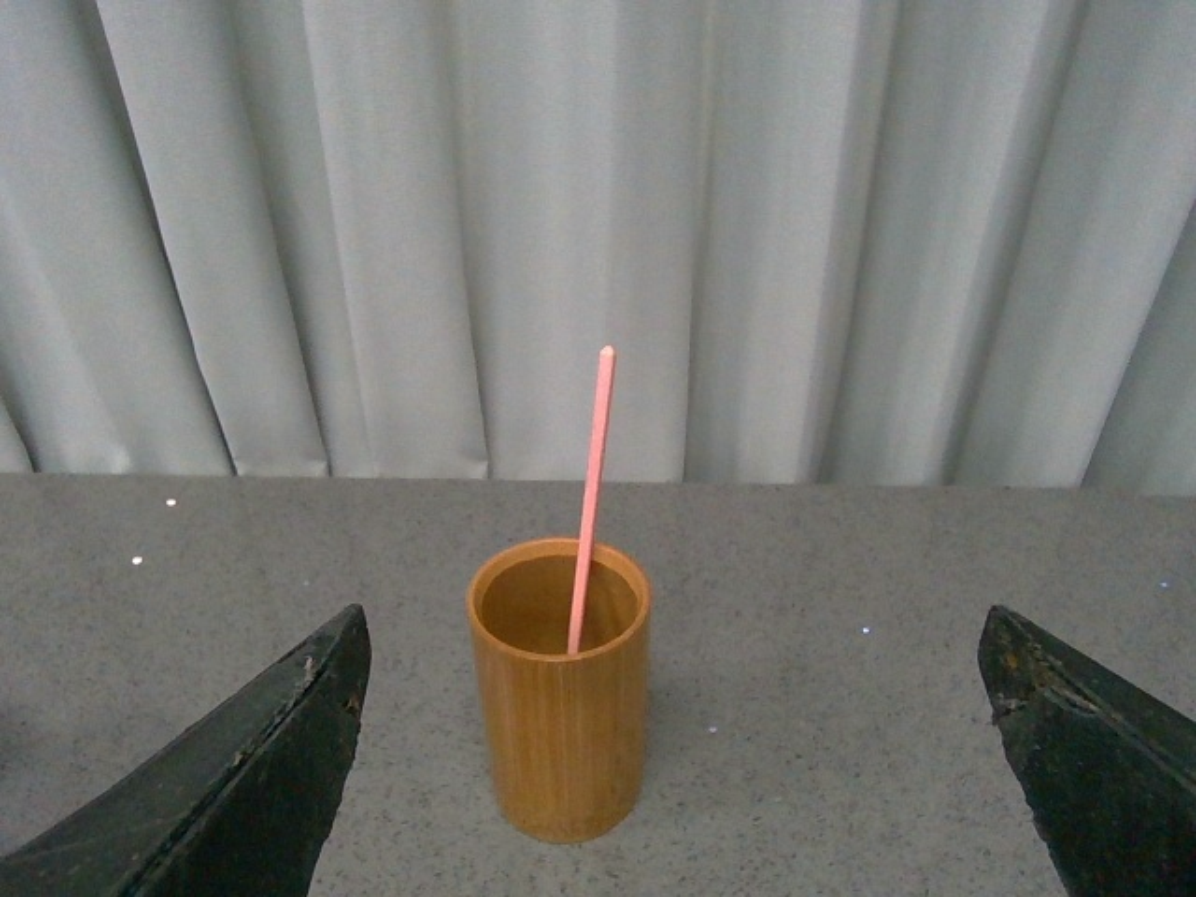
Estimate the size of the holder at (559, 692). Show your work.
True size ≈ 14.9 cm
Opposite edges: (558, 539), (558, 841)
Size in pixels = 841 - 539 = 302 px
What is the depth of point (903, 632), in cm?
49.6
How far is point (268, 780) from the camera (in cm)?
7.4
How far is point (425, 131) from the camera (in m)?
0.506
